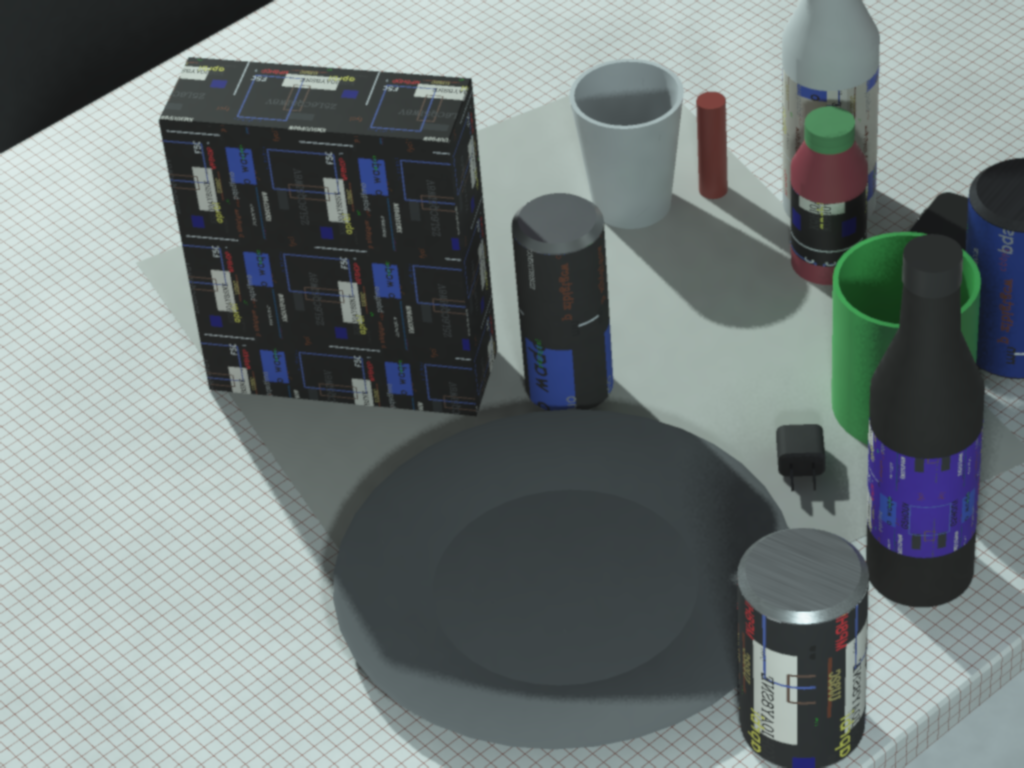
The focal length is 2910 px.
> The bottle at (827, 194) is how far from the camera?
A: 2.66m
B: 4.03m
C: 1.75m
C
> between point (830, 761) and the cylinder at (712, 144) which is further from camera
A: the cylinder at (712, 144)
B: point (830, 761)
A
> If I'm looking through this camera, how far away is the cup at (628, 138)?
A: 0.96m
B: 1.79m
B
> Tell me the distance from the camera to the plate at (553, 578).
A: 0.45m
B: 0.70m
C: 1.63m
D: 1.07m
C
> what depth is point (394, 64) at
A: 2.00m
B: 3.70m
A
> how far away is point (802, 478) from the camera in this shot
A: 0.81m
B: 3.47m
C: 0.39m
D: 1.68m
D
